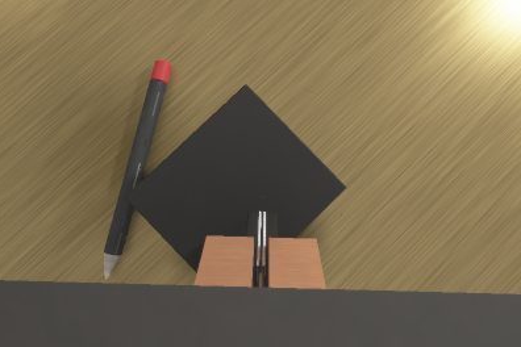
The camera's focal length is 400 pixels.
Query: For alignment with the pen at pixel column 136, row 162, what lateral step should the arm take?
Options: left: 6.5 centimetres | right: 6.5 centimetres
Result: left: 6.5 centimetres
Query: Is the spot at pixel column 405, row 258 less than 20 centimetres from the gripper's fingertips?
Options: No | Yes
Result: Yes
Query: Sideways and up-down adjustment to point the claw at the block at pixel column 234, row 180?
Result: left: 1.1 centimetres, then up: 1.0 centimetres
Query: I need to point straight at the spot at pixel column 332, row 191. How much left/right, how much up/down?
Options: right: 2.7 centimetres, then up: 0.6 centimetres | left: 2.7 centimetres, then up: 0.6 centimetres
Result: right: 2.7 centimetres, then up: 0.6 centimetres
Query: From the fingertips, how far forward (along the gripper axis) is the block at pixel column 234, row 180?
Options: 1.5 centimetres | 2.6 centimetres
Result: 1.5 centimetres
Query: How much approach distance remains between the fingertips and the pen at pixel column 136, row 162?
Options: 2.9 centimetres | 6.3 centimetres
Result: 6.3 centimetres
